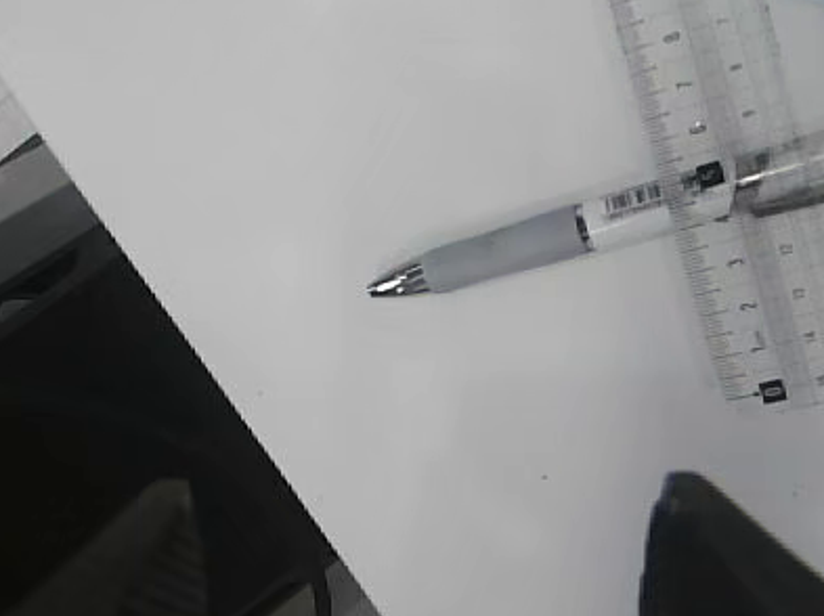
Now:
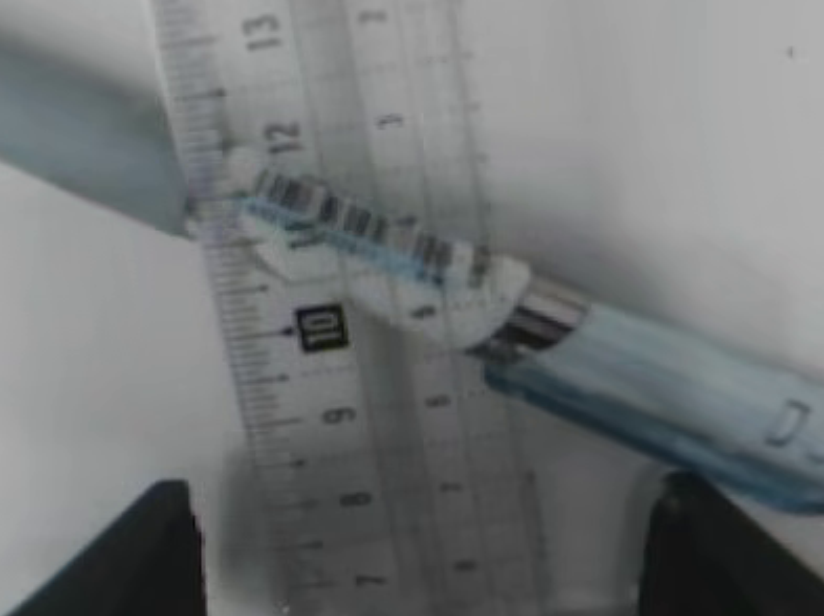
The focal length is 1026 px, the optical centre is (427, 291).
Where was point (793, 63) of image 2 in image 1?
out of view
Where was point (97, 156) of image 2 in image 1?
out of view
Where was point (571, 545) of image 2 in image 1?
[799, 70]
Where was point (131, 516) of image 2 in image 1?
on the gripper
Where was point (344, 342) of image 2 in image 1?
out of view
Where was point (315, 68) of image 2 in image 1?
out of view
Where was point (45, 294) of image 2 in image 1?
out of view
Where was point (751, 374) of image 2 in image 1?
out of view
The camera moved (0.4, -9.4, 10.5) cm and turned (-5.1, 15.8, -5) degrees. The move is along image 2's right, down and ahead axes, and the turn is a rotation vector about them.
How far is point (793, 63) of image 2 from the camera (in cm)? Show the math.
In image 1: out of view, so can't triangulate
Depth ~ 10.9 cm
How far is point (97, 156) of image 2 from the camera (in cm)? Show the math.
In image 1: out of view, so can't triangulate
Depth ~ 10.4 cm
